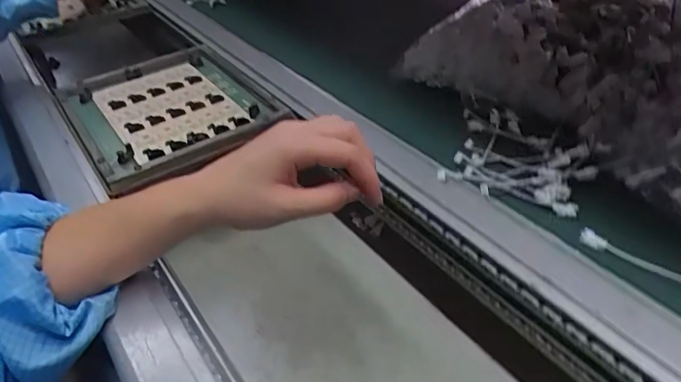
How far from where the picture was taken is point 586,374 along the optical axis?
0.358 m

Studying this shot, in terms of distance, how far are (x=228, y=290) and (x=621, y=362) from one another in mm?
343

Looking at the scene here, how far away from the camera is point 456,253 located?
1.410 feet

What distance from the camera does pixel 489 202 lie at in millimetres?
453

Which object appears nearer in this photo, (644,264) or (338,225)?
(644,264)

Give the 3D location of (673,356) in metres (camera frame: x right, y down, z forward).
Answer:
(0.205, 0.102, 0.329)

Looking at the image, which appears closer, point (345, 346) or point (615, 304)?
point (615, 304)

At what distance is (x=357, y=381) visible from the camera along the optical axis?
0.446 meters

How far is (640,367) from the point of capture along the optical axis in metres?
0.326

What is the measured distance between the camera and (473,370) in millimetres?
436

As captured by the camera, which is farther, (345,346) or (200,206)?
(345,346)

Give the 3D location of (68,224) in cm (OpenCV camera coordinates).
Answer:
(-19.3, 2.4, 37.9)

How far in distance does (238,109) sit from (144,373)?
12.69 inches

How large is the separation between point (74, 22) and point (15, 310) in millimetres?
624

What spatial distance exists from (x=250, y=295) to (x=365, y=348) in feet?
0.407

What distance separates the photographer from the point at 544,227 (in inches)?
16.54

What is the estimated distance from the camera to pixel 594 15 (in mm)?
538

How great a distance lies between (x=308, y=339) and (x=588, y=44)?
15.14 inches

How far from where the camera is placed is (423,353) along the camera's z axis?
459 millimetres

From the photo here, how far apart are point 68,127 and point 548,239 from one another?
1.592 ft

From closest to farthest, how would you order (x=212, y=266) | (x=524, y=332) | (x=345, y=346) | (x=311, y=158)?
(x=311, y=158) < (x=524, y=332) < (x=345, y=346) < (x=212, y=266)

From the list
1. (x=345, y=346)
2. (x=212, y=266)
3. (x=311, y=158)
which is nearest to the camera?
(x=311, y=158)

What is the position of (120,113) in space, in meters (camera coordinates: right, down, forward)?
(-0.246, -0.087, 0.597)
